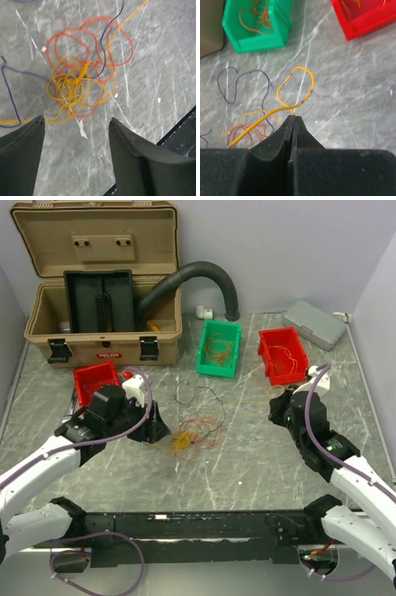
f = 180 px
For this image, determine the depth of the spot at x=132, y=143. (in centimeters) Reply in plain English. Maybe 9.0 centimeters.
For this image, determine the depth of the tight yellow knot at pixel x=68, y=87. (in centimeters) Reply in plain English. Maybe 26.7 centimeters.
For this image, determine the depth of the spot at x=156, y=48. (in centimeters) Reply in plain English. Maybe 36.3 centimeters.
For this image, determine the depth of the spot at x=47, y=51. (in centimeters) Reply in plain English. Maybe 25.0 centimeters.
